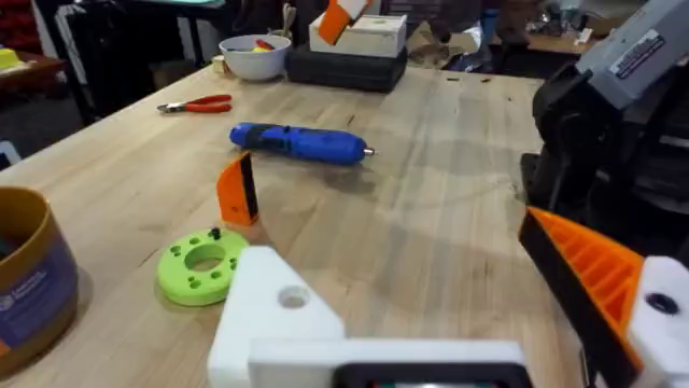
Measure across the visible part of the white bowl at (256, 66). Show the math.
Real size ≈ 12.4 cm
Edge pixels: (224, 57), (284, 57)
Size in pixels = 284 − 224 = 60 px
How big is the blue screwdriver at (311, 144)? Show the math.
Real size ≈ 21.8 cm
Edge pixels: (229, 136), (375, 151)
Size in pixels = √((375 − 229)² + (151 − 136)²) = 147 px
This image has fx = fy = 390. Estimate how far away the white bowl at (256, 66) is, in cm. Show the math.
Depth = focal length × real size / size in pixels = 390 × 12.4 / 60 = 80.6 cm
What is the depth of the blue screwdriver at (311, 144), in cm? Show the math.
Depth = focal length × real size / size in pixels = 390 × 21.8 / 147 = 57.8 cm
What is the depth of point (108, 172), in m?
0.55
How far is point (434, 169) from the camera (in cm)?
54.9
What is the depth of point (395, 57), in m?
0.78
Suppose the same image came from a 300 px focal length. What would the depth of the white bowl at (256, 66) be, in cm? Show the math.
Depth = focal length × real size / size in pixels = 300 × 12.4 / 60 = 62.0 cm
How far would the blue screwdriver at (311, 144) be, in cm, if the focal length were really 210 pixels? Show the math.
Depth = focal length × real size / size in pixels = 210 × 21.8 / 147 = 31.1 cm
